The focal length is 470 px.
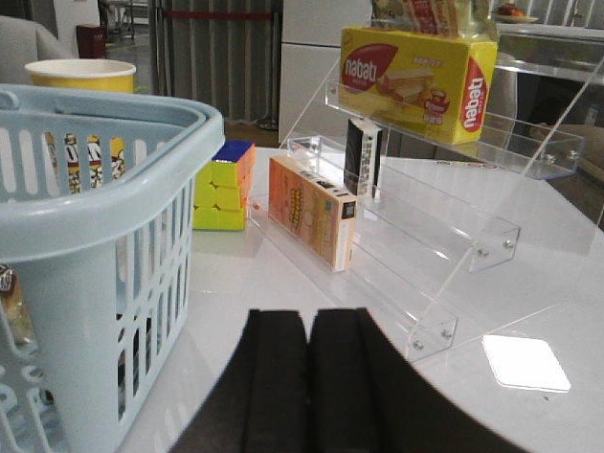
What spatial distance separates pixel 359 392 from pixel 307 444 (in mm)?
14

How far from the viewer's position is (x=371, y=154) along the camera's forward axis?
490mm

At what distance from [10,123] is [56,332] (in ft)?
0.776

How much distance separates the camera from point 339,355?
0.095 m

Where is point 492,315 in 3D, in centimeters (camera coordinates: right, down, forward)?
(18.4, 8.6, 46.2)

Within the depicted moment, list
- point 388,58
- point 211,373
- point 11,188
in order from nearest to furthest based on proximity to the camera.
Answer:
1. point 211,373
2. point 11,188
3. point 388,58

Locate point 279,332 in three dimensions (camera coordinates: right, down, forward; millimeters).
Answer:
(-5, 23, 102)

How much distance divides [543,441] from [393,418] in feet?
1.066

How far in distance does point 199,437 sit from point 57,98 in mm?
379

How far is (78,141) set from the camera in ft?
1.259

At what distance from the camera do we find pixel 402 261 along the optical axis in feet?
1.774

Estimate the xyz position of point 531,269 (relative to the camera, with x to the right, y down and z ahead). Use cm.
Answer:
(26.3, 4.9, 54.6)

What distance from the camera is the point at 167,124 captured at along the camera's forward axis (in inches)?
14.63

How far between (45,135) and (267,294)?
0.241 metres

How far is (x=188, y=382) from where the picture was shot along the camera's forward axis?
36.2 centimetres

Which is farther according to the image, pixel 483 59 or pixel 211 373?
pixel 483 59

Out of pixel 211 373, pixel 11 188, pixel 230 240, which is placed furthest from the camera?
pixel 230 240

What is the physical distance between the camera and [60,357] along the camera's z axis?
238mm

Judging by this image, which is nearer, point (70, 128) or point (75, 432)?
point (75, 432)

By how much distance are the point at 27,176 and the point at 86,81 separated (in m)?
0.163

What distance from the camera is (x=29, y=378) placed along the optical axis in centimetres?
24.4

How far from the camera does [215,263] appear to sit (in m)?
0.516

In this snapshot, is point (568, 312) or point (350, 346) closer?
point (350, 346)
